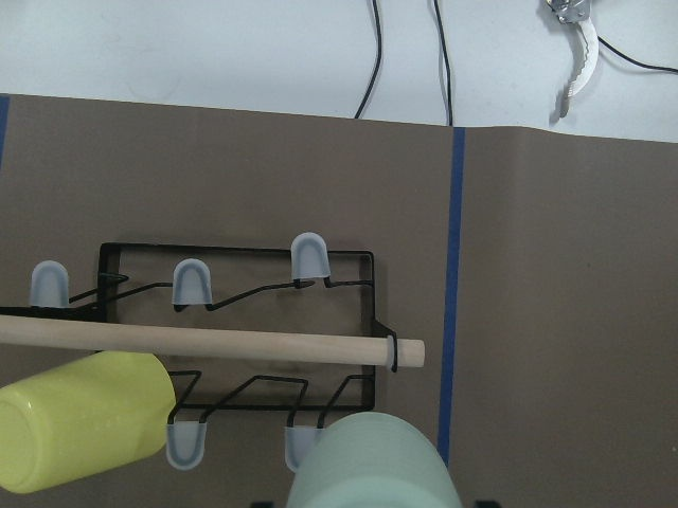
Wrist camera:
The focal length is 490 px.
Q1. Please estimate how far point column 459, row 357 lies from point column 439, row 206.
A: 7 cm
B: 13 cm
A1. B

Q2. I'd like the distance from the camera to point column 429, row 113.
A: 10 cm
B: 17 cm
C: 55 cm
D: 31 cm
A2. C

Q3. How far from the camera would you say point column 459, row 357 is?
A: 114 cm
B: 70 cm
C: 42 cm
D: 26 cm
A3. C

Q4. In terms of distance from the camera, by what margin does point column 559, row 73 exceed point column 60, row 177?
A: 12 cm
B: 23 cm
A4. A

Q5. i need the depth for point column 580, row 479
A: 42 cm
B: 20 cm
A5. A

